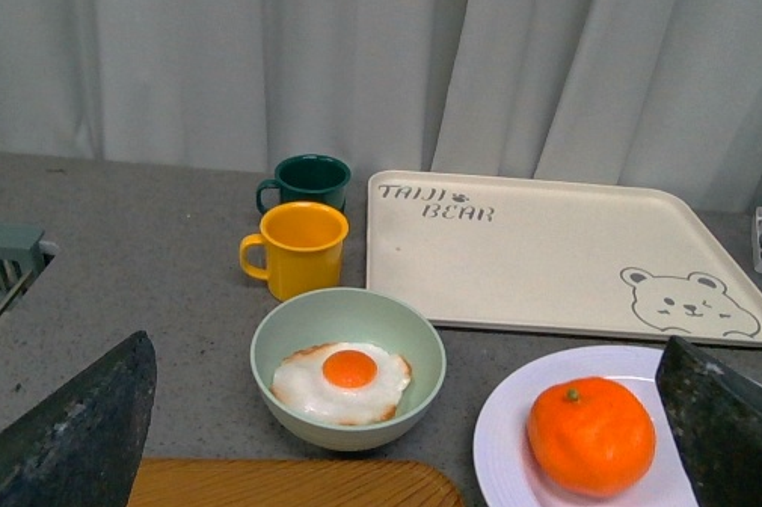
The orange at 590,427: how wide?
About 7.6 centimeters
